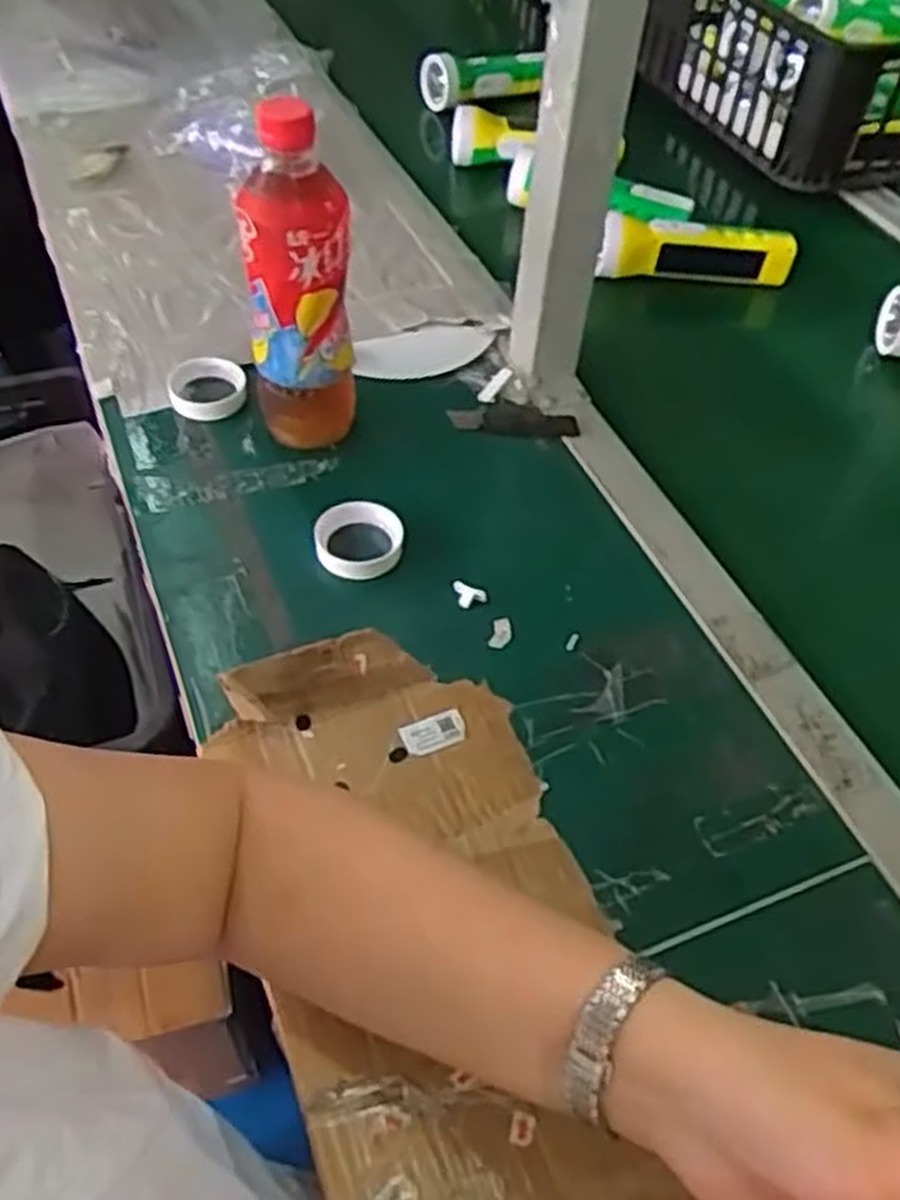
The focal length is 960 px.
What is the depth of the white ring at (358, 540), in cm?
60.2
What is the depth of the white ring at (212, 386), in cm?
69.3
